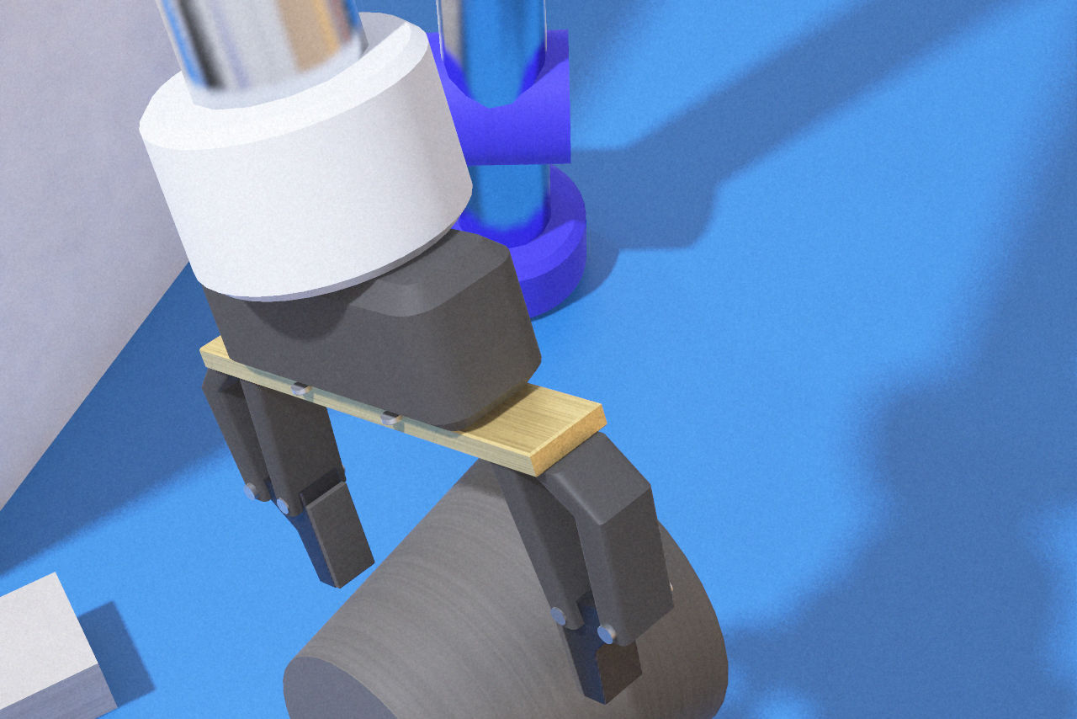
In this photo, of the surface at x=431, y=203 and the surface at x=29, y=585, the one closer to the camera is the surface at x=431, y=203.
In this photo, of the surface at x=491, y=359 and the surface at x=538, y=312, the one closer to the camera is the surface at x=491, y=359.
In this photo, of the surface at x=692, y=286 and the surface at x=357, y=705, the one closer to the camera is the surface at x=357, y=705.
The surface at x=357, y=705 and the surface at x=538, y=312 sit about 403 millimetres from each other.
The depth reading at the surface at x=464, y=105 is 794 millimetres.
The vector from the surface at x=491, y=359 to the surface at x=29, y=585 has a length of 384 millimetres.
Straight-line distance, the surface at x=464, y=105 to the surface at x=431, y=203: 353 millimetres.
